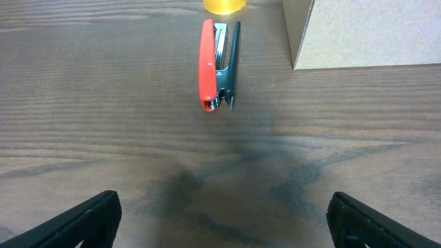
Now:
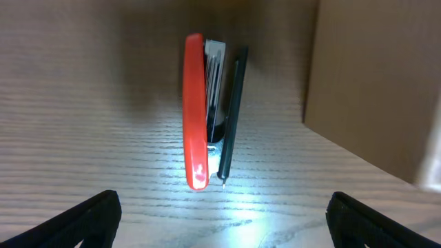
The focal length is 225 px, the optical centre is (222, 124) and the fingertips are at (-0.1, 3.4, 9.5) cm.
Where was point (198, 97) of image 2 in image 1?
[209, 42]
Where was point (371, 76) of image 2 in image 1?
out of view
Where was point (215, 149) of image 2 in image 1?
[222, 73]
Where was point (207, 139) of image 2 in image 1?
[216, 66]
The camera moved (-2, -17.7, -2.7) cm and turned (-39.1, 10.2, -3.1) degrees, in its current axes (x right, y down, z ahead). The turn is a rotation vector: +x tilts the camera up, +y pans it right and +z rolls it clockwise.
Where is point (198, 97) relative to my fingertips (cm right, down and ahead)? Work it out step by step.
Same point in image 1: (209, 42)
Lens distortion: small
Corrected for the turn = (209, 42) rotated by (39.1, -10.2, 3.1) degrees = (152, -268)
Disparity in y = -268 - 97 = -365 px
Pixels from centre = -268 - 124 = -392 px
Depth = (focal length * move down - pixels from centre * move ahead) / disparity = (225 * (-17.7) - (-392) * (-2.7)) / (-365) = (-3982.5 - 1058.4) / (-365) = -5040.9 / (-365) = 13.8 cm
Right of the camera = (x - centre x) * depth / focal length = (198 - 222) * 13.8 / 225 = -1.5 cm
Down from the camera = (y - centre y) * depth / focal length = (97 - 124) * 13.8 / 225 = -1.7 cm
From the fingertips = (right, down, depth) - fingertips = (-1.5, -1.7, 13.8) - (-0.1, 3.4, 9.5) = (-1.4, -5.1, 4.3) cm
Between the fingers? no
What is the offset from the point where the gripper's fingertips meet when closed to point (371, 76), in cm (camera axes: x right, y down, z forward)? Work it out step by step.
Same point in image 1: out of view, so can't triangulate
Depth by eye ~ 10.1 cm
Right of the camera = (x - centre x) * depth / focal length = (371 - 222) * 10.1 / 225 = 6.7 cm
Down from the camera = (y - centre y) * depth / focal length = (76 - 124) * 10.1 / 225 = -2.2 cm
From the fingertips = (right, down, depth) - fingertips = (6.7, -2.2, 10.1) - (-0.1, 3.4, 9.5) = (6.8, -5.6, 0.6) cm
Between the fingers? no
